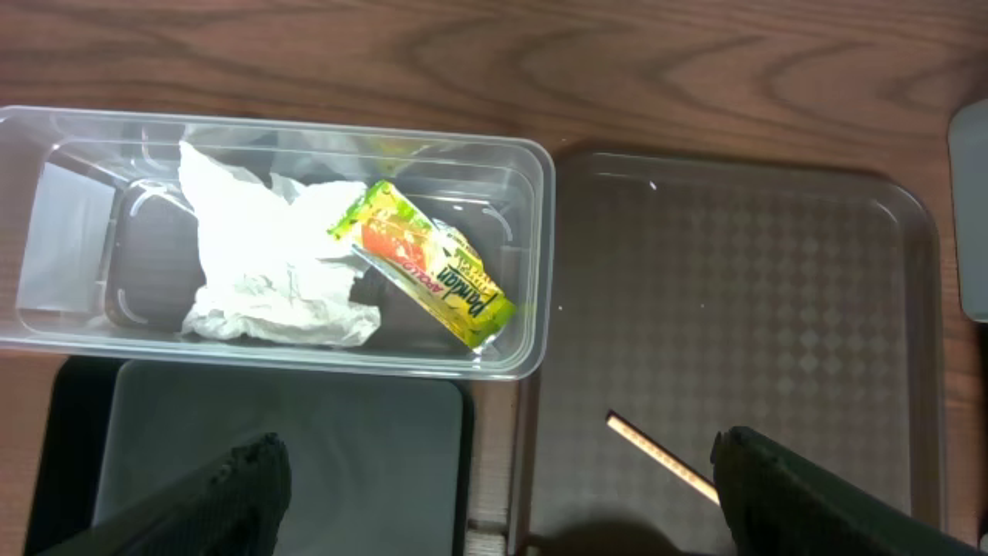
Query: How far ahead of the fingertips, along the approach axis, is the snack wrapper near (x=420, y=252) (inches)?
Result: roughly 10.1 inches
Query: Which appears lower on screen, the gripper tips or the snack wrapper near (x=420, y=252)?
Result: the gripper tips
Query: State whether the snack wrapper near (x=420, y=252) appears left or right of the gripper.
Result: left
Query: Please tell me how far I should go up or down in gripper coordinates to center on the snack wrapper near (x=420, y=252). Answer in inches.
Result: 2.6 inches down
